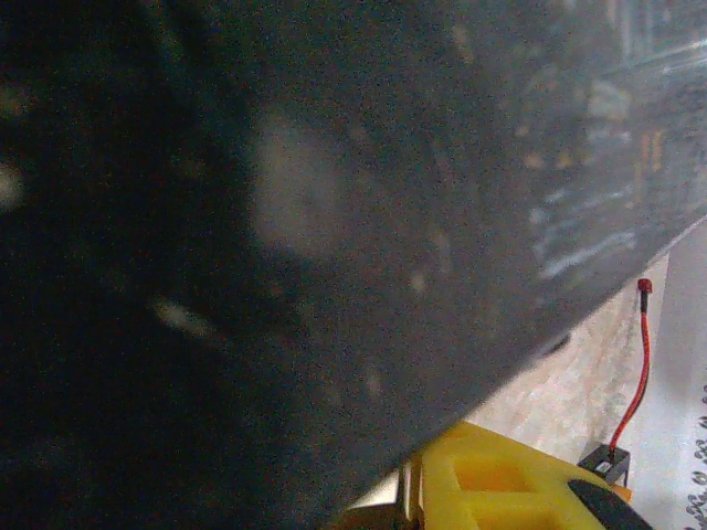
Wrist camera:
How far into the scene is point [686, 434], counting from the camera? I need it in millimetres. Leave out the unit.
481
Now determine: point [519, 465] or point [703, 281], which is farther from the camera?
point [703, 281]
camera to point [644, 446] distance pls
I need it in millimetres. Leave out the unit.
505
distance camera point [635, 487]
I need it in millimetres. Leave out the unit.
503
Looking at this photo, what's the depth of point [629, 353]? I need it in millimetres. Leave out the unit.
382
